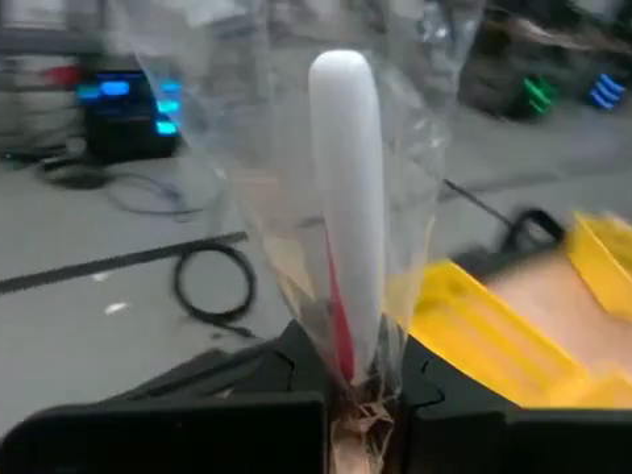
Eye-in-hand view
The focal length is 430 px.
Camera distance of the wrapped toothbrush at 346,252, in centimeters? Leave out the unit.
7

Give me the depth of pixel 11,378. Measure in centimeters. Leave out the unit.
113

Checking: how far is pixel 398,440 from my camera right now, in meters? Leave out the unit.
0.07

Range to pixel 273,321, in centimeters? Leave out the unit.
151

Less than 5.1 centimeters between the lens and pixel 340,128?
No

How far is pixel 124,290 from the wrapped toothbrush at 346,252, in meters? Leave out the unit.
1.57

